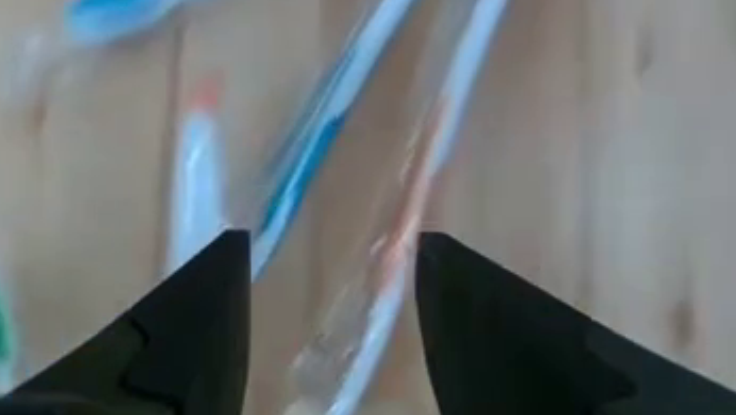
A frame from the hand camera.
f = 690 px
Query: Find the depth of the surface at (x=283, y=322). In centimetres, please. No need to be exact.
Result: Close to 20 cm.
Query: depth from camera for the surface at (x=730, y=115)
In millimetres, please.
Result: Estimated at 207 mm.
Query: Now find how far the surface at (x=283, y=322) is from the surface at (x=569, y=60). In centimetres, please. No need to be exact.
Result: 11 cm
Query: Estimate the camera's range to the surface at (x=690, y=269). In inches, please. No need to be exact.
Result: 8 in from the camera.
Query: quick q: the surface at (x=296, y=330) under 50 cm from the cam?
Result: yep
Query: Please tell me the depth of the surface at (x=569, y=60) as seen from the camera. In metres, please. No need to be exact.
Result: It's 0.21 m away.
